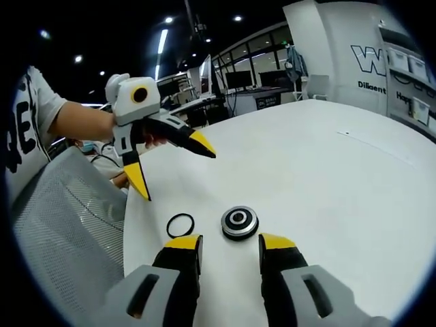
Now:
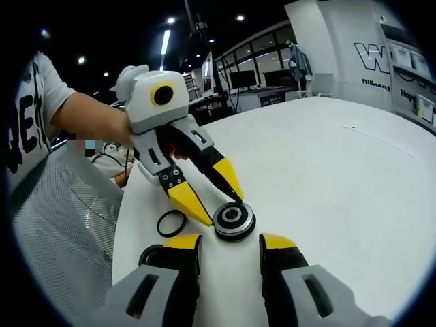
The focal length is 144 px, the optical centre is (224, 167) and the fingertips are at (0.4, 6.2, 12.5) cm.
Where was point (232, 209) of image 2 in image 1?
[238, 212]
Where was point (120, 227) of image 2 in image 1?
[128, 229]
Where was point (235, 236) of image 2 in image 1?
[240, 237]
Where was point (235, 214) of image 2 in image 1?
[241, 217]
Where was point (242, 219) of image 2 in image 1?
[247, 221]
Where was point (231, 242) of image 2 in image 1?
[235, 242]
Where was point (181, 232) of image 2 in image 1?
[189, 234]
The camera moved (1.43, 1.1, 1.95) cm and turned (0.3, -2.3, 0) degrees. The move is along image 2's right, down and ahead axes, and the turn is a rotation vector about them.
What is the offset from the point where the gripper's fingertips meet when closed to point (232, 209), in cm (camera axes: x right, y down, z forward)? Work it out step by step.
In image 1: (238, 212)
Lens distortion: small
Without the rotation = (238, 212) rotated by (-0.3, 2.3, 0) degrees = (244, 213)
Parallax in x = 244 - 232 = 12 px
Pixels from centre = 244 - 224 = 20 px
Depth = (focal length * move right - pixels from centre * move ahead) / parallax = (144 * 1.43 - 20 * 1.95) / 12 = (205.92 - 39) / 12 = 166.92 / 12 = 13.9 cm
Right of the camera = (x - centre x) * depth / focal length = (232 - 224) * 13.9 / 144 = 0.8 cm
Down from the camera = (y - centre y) * depth / focal length = (209 - 167) * 13.9 / 144 = 4.1 cm
From the fingertips = (right, down, depth) - fingertips = (0.8, 4.1, 13.9) - (0.4, 6.2, 12.5) = (0.4, -2.1, 1.4) cm
Between the fingers? no
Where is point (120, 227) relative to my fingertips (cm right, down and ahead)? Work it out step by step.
In image 1: (128, 229)
Lens distortion: too large to triangulate
Depth by eye ≈ 17.6 cm
Right of the camera ≈ -17.0 cm
Down from the camera ≈ 9.8 cm
From the fingertips = (right, down, depth) - fingertips = (-17.0, 9.8, 17.6) - (0.4, 6.2, 12.5) = (-17.4, 3.6, 5.1) cm
Between the fingers? no
